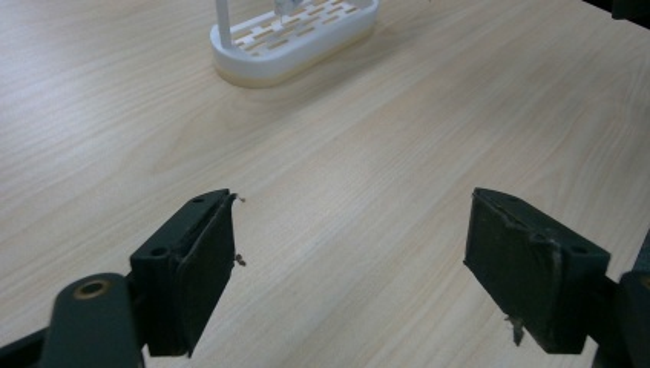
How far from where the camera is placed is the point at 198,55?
26.9cm

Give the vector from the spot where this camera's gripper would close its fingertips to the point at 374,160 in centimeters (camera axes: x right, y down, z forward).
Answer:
(2.4, -2.2, 11.0)

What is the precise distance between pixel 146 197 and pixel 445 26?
1.057 feet

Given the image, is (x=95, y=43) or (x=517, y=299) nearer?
(x=517, y=299)

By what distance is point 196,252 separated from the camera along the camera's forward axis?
71mm

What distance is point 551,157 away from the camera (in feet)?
0.802

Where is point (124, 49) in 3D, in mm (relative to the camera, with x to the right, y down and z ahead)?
(-159, -107, 264)

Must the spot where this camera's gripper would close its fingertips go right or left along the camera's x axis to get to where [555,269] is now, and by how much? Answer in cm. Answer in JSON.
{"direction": "right", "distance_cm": 3.4}

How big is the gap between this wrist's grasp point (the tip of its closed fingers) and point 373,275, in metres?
0.076

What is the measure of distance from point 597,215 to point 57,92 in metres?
0.374

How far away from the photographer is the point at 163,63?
25.9 cm

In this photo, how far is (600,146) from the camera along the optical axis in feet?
0.845

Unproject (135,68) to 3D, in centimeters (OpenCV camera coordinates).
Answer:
(-14.3, -8.8, 25.2)

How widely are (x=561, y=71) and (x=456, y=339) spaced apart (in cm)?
29.1

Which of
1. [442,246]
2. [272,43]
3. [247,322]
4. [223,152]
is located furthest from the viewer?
[272,43]

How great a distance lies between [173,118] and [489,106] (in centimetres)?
24.4

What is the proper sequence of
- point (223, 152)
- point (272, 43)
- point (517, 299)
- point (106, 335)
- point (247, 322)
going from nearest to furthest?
point (106, 335), point (517, 299), point (247, 322), point (223, 152), point (272, 43)

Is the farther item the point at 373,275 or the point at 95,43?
the point at 95,43

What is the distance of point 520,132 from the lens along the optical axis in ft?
0.843

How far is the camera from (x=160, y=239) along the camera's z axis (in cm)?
7.0

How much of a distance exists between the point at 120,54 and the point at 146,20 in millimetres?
52

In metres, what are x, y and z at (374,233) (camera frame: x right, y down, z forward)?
(0.029, 0.029, 0.188)

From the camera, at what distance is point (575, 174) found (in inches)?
9.32

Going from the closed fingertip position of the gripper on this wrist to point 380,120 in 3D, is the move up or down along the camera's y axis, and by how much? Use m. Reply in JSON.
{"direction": "up", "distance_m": 0.053}

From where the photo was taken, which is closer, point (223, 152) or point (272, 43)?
point (223, 152)

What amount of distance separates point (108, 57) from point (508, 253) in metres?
0.300

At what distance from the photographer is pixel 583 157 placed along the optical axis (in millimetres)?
248
